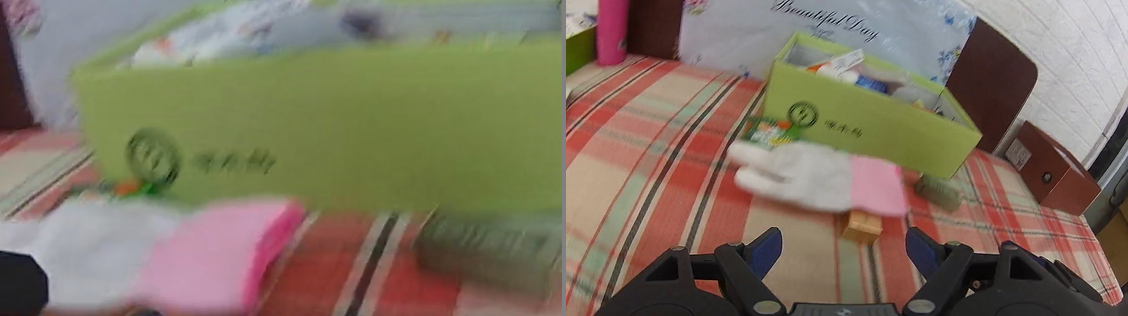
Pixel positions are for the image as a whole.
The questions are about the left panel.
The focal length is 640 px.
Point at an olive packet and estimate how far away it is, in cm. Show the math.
Pixel: (488, 250)
Endpoints: (481, 282), (496, 221)
Size in pixels = sqrt((496 - 481)^2 + (282 - 221)^2) = 63 px
True size: about 2.7 cm
Distance from the camera = focal length * true size / size in pixels = 640 * 2.7 / 63 = 27.4 cm
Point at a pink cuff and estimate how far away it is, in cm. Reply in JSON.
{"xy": [222, 259], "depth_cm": 23.6}
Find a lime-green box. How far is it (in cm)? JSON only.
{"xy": [343, 138], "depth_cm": 31.2}
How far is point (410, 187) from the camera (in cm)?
31.5
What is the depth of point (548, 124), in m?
0.279
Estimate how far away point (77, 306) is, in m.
0.235
